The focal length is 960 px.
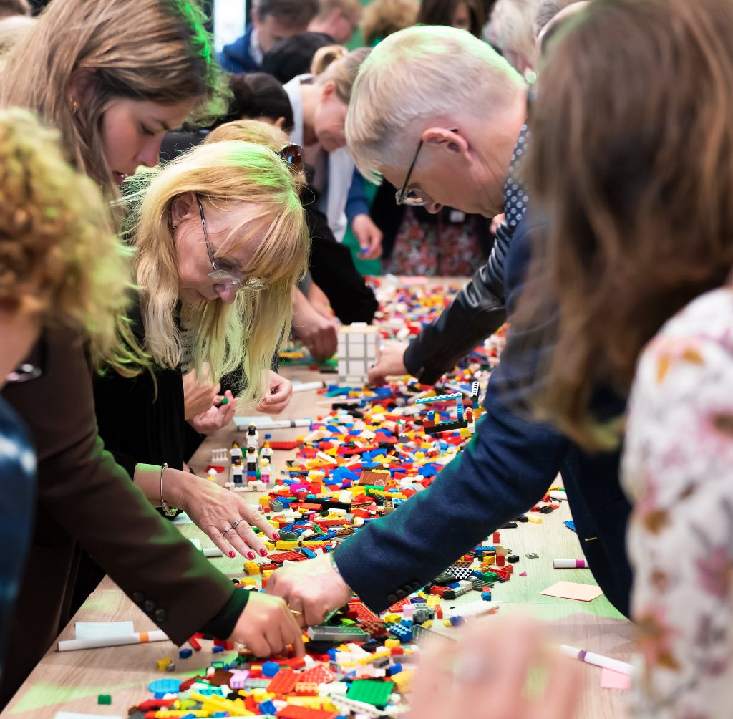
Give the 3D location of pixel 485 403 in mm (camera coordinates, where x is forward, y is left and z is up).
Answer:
(1575, -196, -72)

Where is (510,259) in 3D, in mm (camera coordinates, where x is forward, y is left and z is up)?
(1566, -234, 163)

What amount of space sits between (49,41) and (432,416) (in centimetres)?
147

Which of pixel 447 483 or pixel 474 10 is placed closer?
pixel 447 483

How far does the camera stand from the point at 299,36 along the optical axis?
470 centimetres

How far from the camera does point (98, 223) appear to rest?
123 cm

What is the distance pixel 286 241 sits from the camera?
2.17m

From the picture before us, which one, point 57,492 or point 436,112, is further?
point 436,112

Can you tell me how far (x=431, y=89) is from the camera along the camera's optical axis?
1.90 meters

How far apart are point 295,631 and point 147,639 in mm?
249

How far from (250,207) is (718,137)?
1.44m

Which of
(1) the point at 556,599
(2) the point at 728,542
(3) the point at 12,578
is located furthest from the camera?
(1) the point at 556,599

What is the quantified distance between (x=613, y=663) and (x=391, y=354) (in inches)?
69.3

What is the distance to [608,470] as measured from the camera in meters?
1.55

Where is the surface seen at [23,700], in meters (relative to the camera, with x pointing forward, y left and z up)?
(1.40, 0.50, -0.50)

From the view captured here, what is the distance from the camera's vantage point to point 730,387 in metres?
0.76

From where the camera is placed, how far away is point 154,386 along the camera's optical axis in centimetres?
220

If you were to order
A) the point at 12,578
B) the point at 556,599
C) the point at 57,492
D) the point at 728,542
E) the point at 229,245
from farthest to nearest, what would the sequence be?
the point at 229,245
the point at 556,599
the point at 57,492
the point at 12,578
the point at 728,542

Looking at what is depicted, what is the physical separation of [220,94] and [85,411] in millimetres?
949

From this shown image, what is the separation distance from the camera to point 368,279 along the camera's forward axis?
4.79 meters

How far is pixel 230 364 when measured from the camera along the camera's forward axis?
2.48 meters

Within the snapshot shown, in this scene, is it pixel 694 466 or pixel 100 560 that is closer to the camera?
pixel 694 466

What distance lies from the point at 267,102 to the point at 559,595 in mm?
2422
